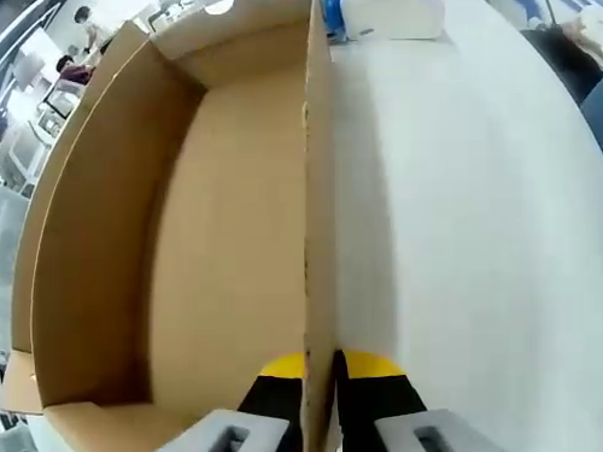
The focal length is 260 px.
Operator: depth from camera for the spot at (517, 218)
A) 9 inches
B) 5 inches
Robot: B)
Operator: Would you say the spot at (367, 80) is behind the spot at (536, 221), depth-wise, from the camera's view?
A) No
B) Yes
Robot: B)
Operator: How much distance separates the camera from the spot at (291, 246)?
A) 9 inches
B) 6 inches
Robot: B)
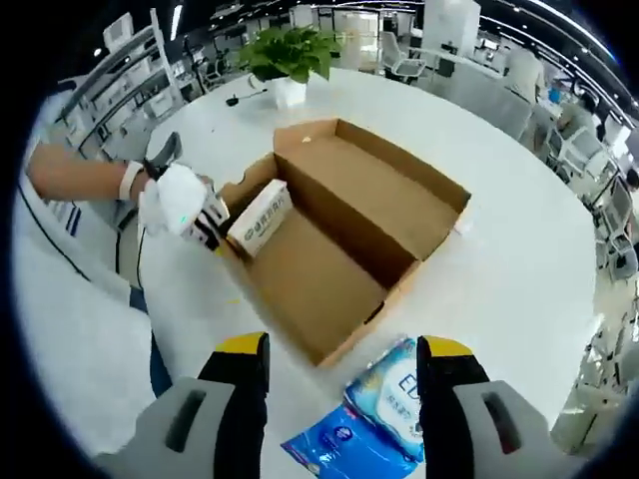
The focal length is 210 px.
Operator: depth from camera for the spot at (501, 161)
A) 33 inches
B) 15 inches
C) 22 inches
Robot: B)
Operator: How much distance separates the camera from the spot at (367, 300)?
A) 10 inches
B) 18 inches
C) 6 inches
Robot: A)
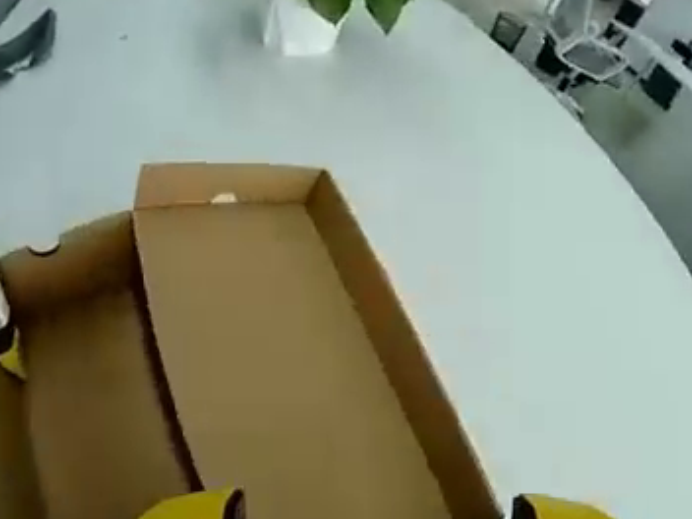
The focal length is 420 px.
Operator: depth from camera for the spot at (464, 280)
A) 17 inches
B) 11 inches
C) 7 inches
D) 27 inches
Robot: A)
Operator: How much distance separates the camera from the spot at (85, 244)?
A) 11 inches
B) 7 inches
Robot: A)
